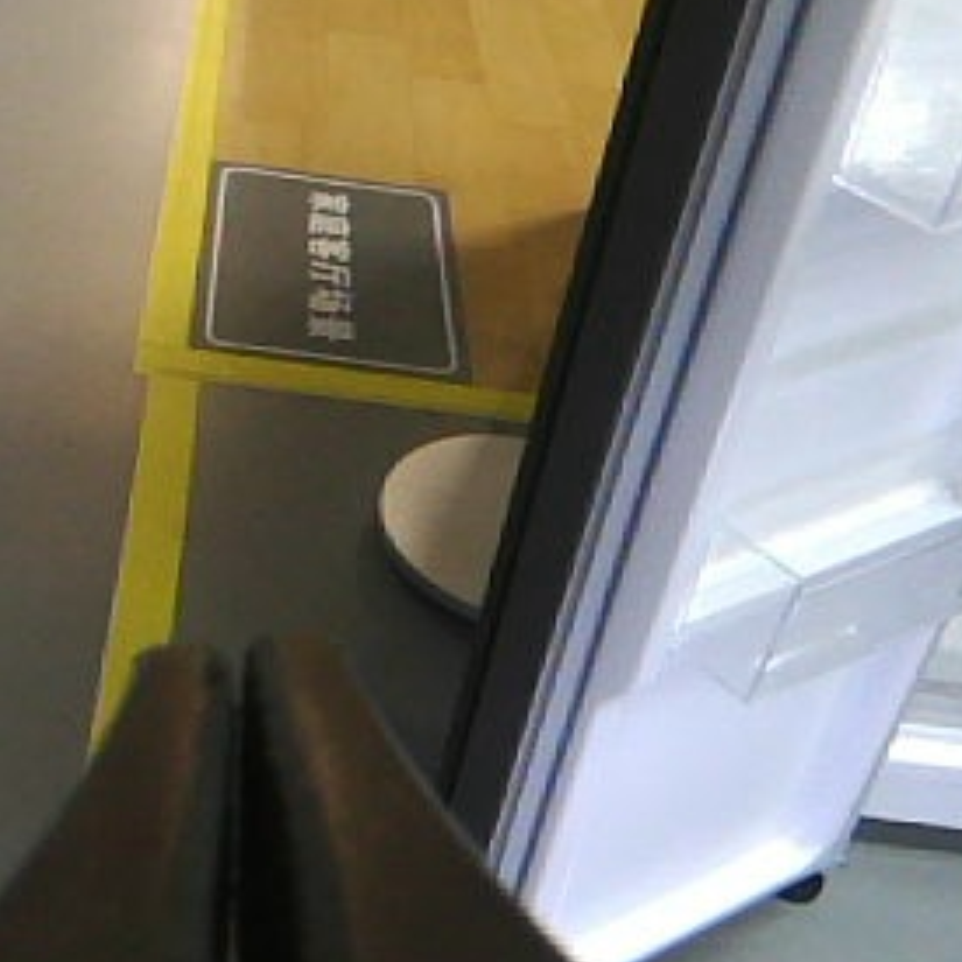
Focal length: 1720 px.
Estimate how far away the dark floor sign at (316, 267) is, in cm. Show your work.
Real size ≈ 29.0 cm
Endpoints: (208, 254), (455, 285)
Size in pixels = √((455 - 208)² + (285 - 254)²) = 249 px
Distance from the camera = focal length × real size / size in pixels = 1720 × 29.0 / 249 = 200.3 cm
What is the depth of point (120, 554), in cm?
153.6
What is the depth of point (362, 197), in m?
2.173
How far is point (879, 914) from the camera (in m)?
1.296
